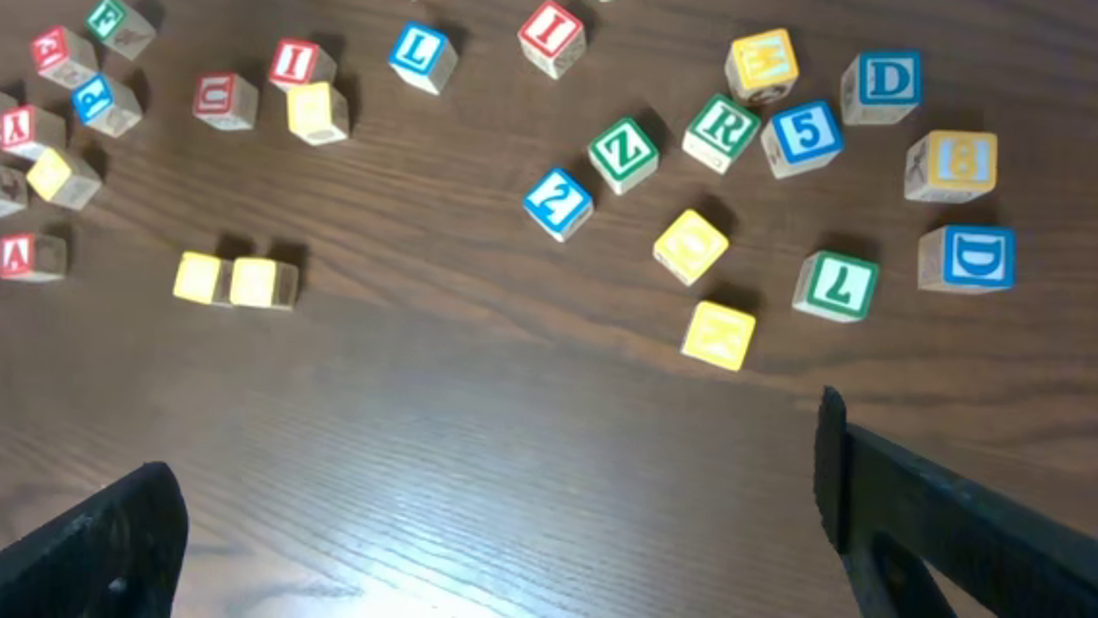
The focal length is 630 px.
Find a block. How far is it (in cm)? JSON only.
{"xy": [965, 252], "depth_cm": 31.6}
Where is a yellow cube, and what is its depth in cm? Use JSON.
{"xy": [721, 328], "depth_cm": 33.9}
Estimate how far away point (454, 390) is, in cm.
39.8
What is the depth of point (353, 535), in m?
0.40
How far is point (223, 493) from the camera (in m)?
0.42
